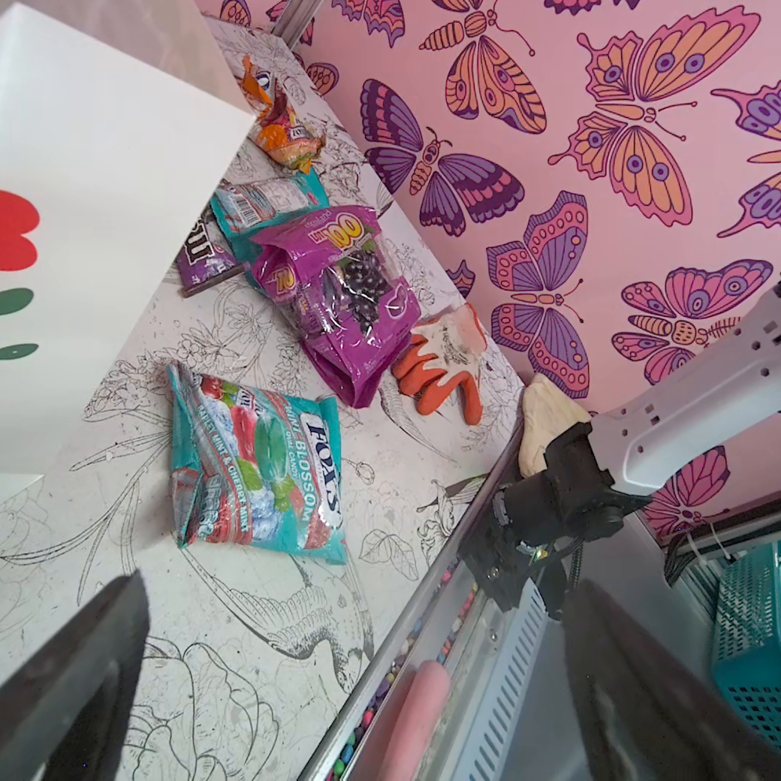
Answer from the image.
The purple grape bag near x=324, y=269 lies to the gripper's left.
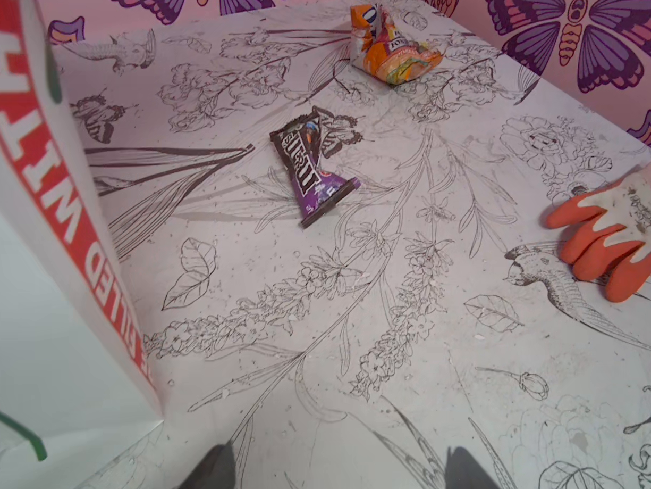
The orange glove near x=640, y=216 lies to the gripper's right.
